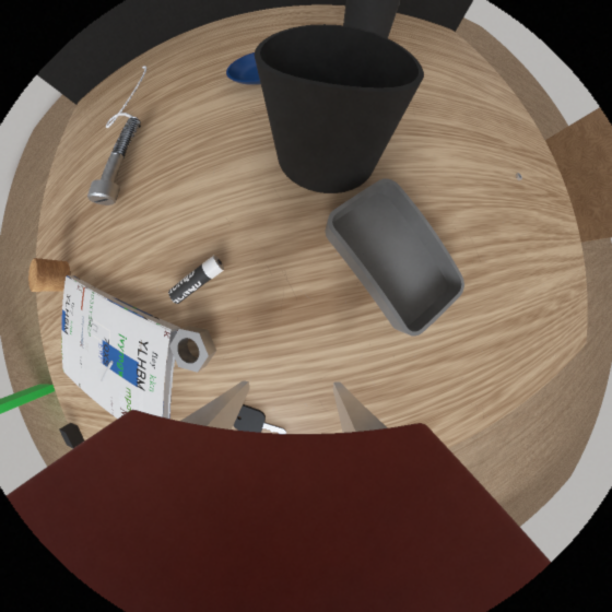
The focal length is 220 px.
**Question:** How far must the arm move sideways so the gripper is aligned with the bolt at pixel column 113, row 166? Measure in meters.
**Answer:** 0.198 m to the left

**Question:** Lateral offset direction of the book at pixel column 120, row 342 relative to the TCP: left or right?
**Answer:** left

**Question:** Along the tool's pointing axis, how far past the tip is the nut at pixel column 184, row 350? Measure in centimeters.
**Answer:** 2.2 cm

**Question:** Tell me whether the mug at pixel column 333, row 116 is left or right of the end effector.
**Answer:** right

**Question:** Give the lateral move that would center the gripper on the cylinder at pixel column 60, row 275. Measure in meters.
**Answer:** 0.298 m to the left

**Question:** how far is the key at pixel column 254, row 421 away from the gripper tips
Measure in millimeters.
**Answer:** 64 mm

